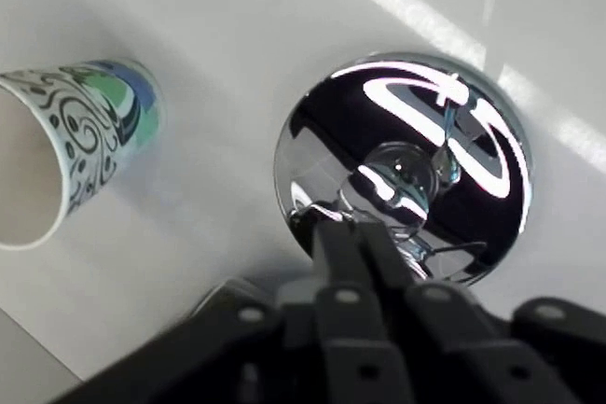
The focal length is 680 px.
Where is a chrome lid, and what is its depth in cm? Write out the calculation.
Pixel: (400, 153)
Edge pixels: (282, 131), (530, 191)
Size in pixels = √((530 - 282)² + (191 - 131)²) = 255 px
Real size ≈ 12.5 cm
Distance = focal length × real size / size in pixels = 680 × 12.5 / 255 = 33.3 cm
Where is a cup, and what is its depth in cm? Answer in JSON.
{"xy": [10, 148], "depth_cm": 36.8}
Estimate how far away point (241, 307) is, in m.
0.121
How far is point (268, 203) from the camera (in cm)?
40.0
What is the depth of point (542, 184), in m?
0.329
